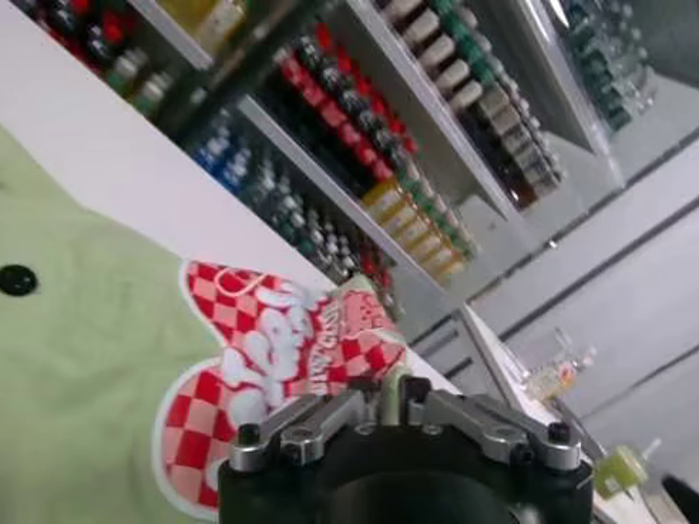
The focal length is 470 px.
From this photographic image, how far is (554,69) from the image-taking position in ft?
4.45

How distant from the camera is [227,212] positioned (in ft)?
1.51

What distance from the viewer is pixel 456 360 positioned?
273.3cm

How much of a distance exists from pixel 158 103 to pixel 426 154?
2.992 ft

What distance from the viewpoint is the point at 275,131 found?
1172mm

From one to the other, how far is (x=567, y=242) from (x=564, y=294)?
12.60 inches

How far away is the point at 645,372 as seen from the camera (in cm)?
303.4

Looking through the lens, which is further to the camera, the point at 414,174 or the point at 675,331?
the point at 675,331

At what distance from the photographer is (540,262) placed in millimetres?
2563

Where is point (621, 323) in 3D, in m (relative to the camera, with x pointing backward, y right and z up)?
(-2.814, 1.666, -0.379)

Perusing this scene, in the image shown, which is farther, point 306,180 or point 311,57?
point 306,180

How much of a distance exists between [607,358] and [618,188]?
1.91m

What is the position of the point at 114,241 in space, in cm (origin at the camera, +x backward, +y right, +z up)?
(-30.3, -15.0, 1.3)

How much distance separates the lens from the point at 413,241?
147.7 centimetres

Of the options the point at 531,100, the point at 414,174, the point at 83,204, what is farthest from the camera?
the point at 531,100

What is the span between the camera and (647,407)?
316.9 cm

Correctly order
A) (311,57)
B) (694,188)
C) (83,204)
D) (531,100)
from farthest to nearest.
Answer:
(694,188) > (531,100) > (311,57) > (83,204)

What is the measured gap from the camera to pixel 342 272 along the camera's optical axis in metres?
1.45

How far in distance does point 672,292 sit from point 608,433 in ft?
3.70

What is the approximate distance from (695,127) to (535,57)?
1.728ft

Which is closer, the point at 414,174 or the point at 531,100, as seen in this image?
the point at 414,174

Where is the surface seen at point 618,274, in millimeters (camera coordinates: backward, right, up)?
(-2636, 1541, -69)

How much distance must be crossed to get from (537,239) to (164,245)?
4.478 ft
